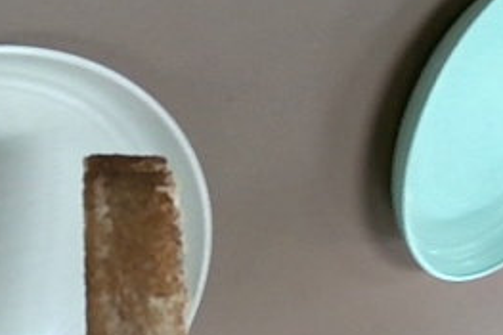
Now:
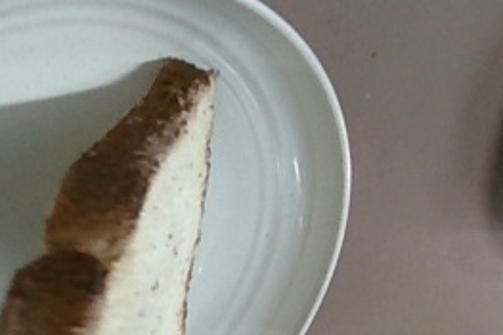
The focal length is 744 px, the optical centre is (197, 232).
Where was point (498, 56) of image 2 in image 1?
[347, 95]
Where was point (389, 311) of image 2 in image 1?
[284, 314]
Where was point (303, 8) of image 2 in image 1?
[158, 67]
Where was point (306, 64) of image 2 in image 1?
[151, 110]
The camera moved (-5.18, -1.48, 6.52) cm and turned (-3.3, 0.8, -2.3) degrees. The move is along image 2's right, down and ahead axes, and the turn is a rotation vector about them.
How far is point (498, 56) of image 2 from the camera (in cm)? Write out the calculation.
Match in image 1: (347, 95)
Lens distortion: small
Without the rotation = (347, 95) rotated by (3.3, -0.8, 2.3) degrees = (344, 57)
Disparity in x = 344 − 498 = -154 px
Pixels from centre = 344 − 197 = 147 px
Depth = (focal length × move right − pixels from centre × move ahead) / disparity = (744 × (-5.18) − 147 × 6.52) / (-154) = (-3853.92 − 958.44) / (-154) = -4812.36 / (-154) = 31.2 cm
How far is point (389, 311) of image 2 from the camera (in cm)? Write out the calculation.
Match in image 1: (284, 314)
Lens distortion: small
Without the rotation = (284, 314) rotated by (3.3, -0.8, 2.3) degrees = (271, 274)
Disparity in x = 271 − 389 = -118 px
Pixels from centre = 271 − 197 = 74 px
Depth = (focal length × move right − pixels from centre × move ahead) / disparity = (744 × (-5.18) − 74 × 6.52) / (-118) = (-3853.92 − 482.48) / (-118) = -4336.4 / (-118) = 36.7 cm
